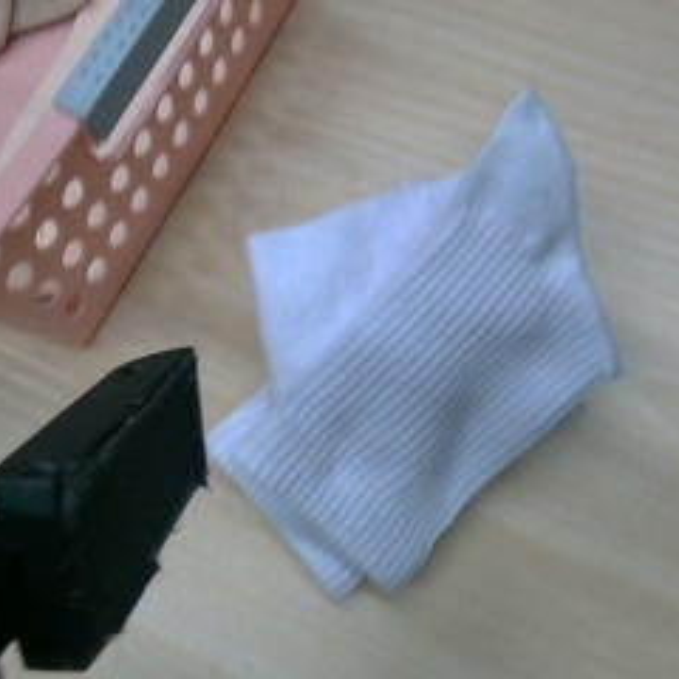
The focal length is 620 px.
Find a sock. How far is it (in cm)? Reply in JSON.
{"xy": [425, 383], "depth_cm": 20.4}
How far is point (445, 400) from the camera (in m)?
0.207
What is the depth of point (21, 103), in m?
0.262
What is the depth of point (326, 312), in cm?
20.5
